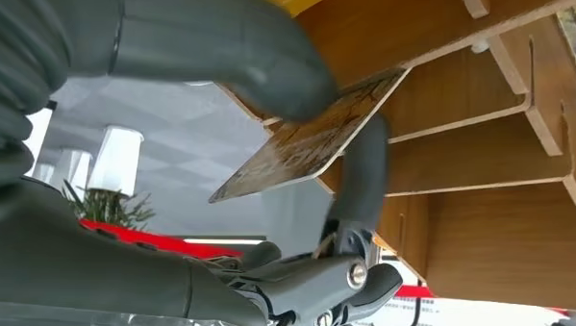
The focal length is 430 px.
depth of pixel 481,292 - 0.205 metres
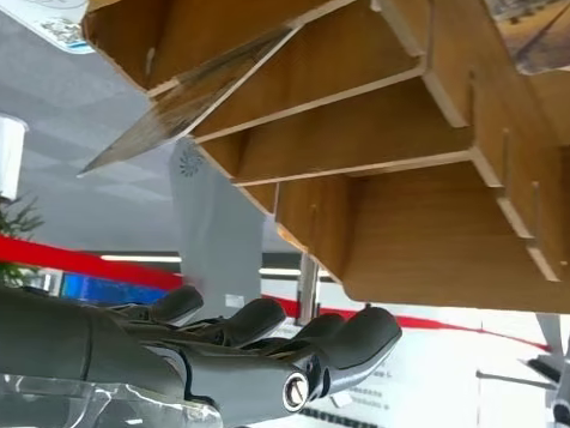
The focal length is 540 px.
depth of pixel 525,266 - 0.203 metres
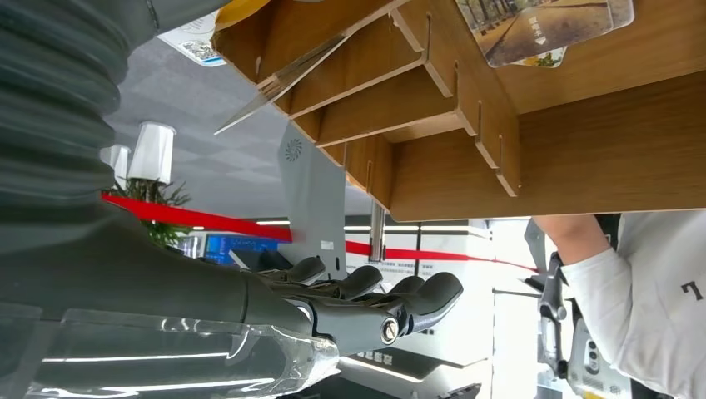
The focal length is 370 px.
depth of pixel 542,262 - 2.906 metres
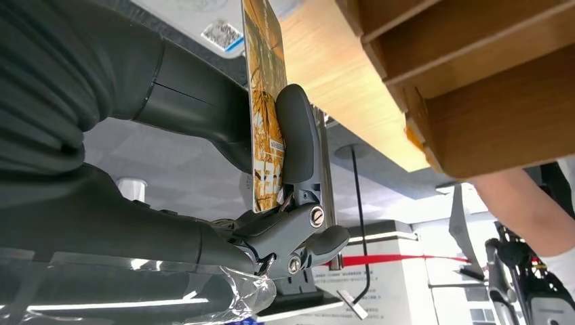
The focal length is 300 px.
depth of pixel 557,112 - 0.166 metres
